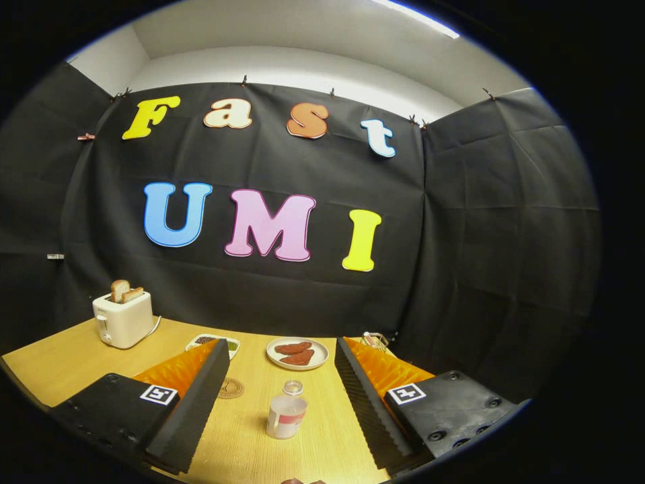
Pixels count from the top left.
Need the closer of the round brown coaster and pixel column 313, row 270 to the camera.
the round brown coaster
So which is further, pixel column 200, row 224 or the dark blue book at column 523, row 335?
not visible
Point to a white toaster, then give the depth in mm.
column 122, row 318, 374 millimetres
